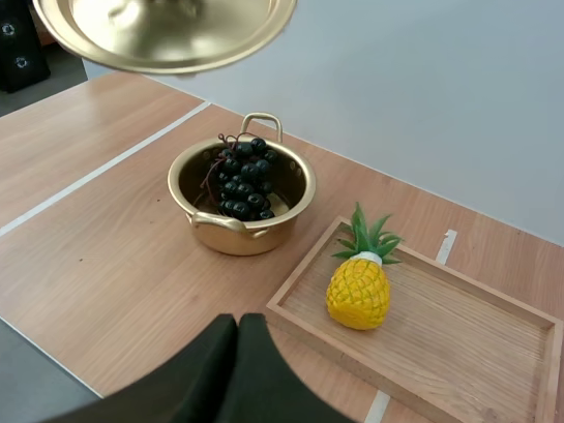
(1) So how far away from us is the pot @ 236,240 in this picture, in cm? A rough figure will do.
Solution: 43 centimeters
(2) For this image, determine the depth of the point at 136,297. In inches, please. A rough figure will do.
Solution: 16 inches
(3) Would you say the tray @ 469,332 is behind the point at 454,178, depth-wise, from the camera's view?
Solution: Nope
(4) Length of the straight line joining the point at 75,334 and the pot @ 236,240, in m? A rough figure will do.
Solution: 0.18 meters
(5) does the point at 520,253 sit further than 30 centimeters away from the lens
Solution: Yep
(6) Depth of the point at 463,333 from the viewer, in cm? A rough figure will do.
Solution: 40 centimeters
